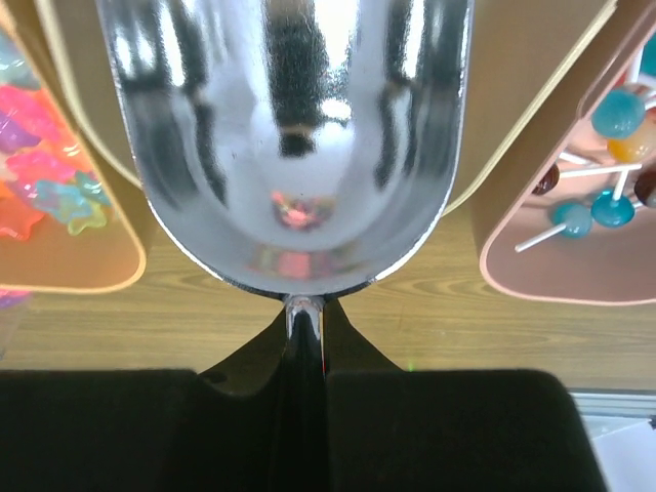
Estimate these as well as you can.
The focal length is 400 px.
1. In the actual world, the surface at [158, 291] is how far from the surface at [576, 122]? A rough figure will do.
24 cm.
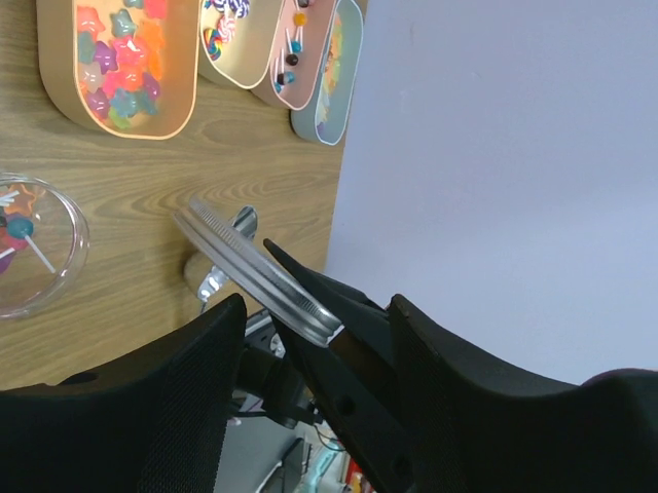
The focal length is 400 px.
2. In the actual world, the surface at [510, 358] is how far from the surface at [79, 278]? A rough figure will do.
69 cm.
